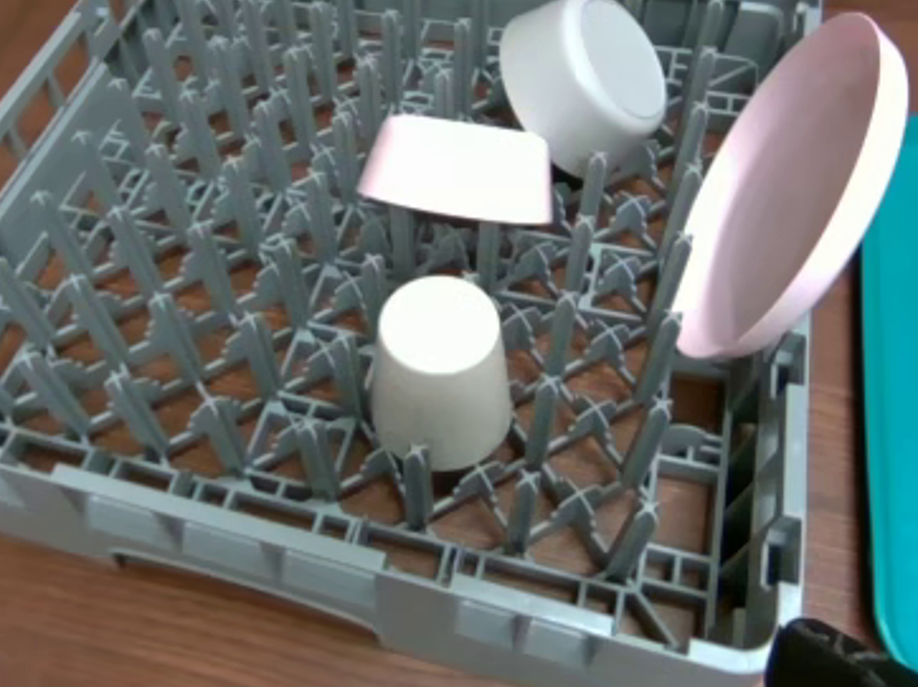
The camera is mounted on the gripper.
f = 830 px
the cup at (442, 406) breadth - 64 millimetres.
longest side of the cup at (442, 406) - 102 millimetres.
